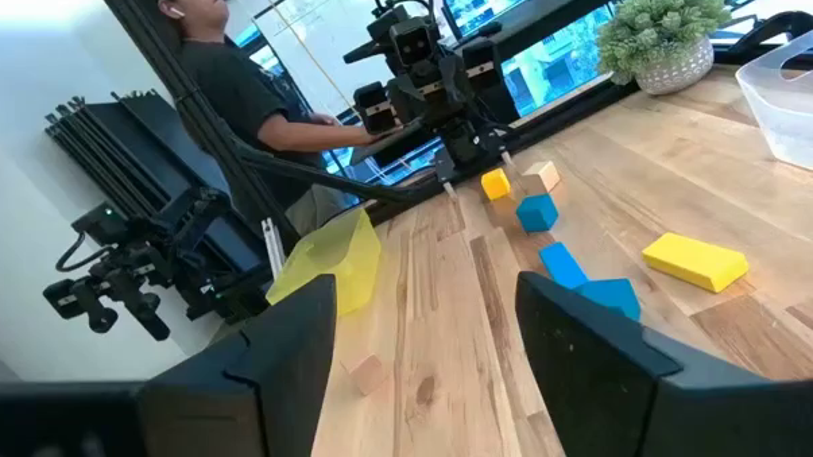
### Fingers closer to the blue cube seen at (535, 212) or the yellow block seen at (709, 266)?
The yellow block.

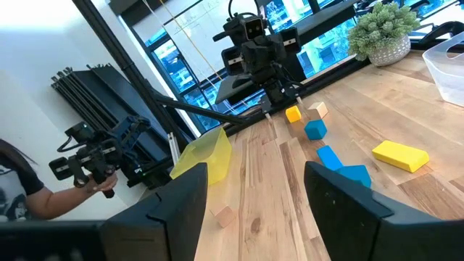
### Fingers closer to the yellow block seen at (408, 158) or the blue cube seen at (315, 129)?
The yellow block.

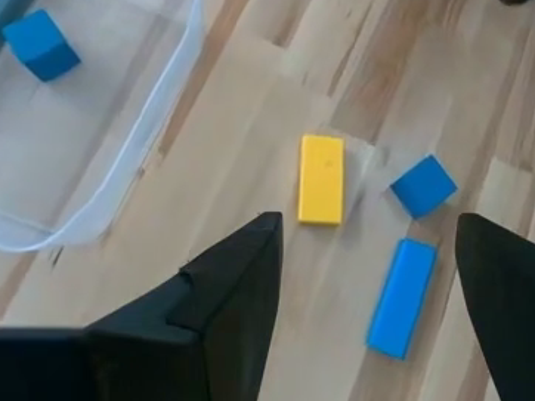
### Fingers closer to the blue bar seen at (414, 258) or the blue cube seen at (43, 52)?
The blue bar.

